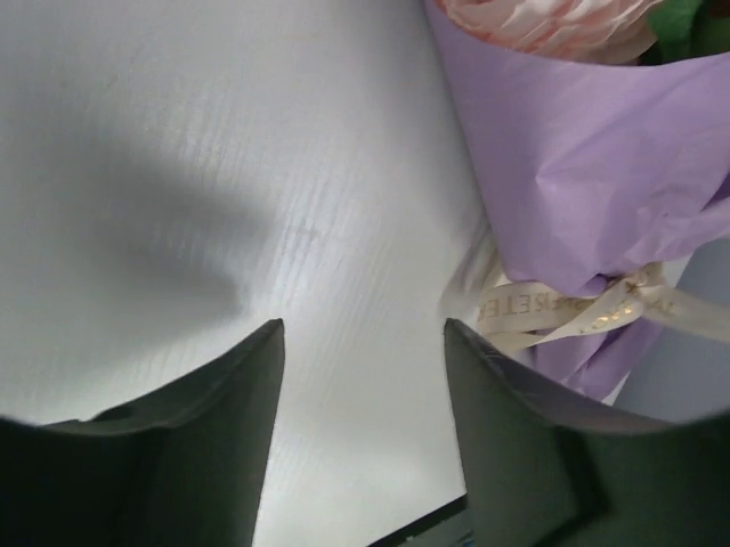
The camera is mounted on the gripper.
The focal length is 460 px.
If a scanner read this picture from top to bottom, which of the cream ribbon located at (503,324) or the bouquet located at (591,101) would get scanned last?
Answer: The cream ribbon
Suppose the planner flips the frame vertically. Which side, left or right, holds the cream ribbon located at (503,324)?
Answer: Right
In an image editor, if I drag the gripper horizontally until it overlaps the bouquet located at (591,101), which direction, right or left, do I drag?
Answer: Right
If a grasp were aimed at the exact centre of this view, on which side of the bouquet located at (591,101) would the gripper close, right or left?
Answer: Left
